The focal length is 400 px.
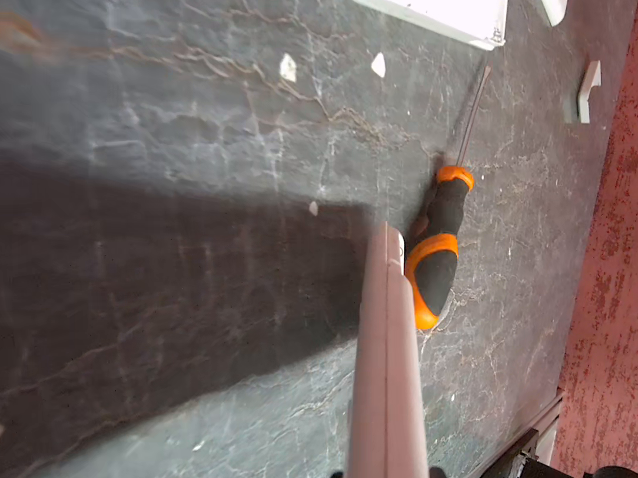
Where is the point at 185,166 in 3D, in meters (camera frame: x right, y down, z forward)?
(-0.034, -0.018, 0.115)

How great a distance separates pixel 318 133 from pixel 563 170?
38.1 cm

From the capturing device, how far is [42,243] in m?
0.096

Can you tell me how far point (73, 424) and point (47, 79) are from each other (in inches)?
2.86

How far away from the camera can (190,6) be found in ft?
0.363

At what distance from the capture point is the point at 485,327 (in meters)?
0.298

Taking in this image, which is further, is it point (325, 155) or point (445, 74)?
point (445, 74)

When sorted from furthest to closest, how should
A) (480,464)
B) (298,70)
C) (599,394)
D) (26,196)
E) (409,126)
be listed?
(599,394) > (480,464) > (409,126) > (298,70) > (26,196)

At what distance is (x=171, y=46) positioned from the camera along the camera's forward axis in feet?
0.357

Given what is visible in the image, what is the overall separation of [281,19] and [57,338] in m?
0.101

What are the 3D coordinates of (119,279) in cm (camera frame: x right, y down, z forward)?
(-4.8, 1.0, 10.7)

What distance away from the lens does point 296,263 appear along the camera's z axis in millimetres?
147

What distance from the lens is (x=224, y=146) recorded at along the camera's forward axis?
12.2cm

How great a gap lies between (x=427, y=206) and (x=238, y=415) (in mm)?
131

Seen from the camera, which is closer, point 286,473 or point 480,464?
point 286,473

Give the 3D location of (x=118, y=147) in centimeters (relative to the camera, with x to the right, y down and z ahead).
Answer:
(-4.5, -1.9, 10.3)

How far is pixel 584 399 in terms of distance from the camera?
2.002 ft

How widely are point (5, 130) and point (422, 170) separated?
15.9 centimetres

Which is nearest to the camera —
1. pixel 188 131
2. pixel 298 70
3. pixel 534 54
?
pixel 188 131

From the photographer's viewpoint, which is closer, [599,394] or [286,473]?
[286,473]

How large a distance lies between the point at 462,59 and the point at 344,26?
0.317 feet

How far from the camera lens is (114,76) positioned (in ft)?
0.332

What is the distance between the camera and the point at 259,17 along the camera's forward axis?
0.124 m
